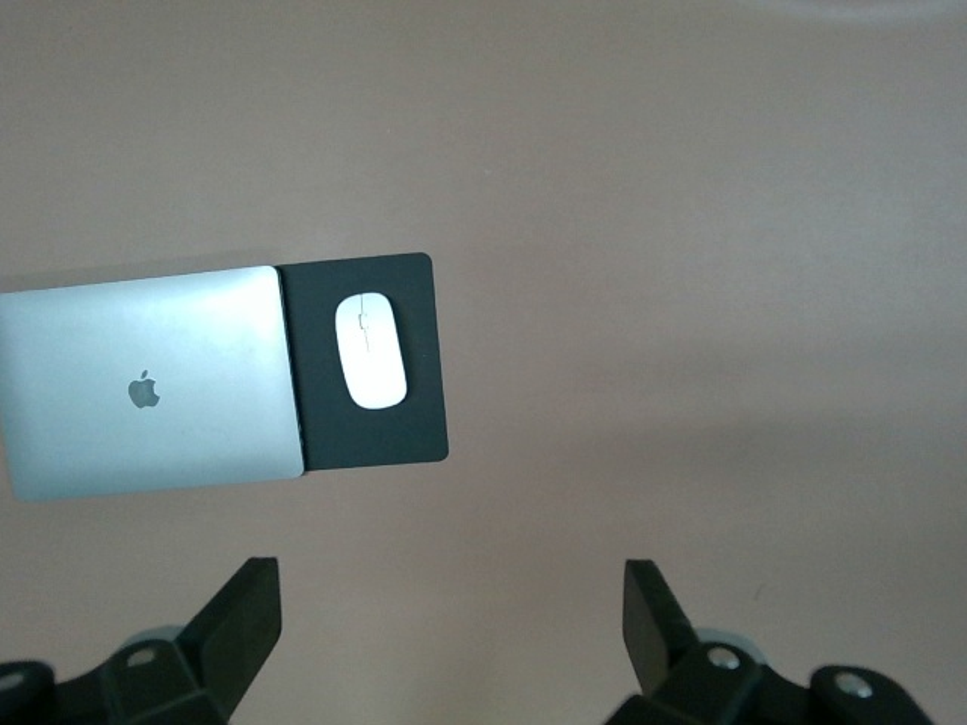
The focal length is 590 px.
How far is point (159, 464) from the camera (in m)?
0.587
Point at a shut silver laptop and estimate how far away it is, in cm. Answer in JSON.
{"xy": [144, 385], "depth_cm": 57.9}
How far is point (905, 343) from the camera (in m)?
0.574
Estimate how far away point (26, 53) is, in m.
0.559
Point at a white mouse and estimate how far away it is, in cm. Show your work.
Location: (370, 351)
Endpoints: (359, 295), (381, 408)
Span in the image = √((381 − 359)² + (408 − 295)²) = 115 px
Actual span ≈ 11.2 cm
Depth = focal length × actual span / span in the image = 590 × 11.2 / 115 = 57.5 cm
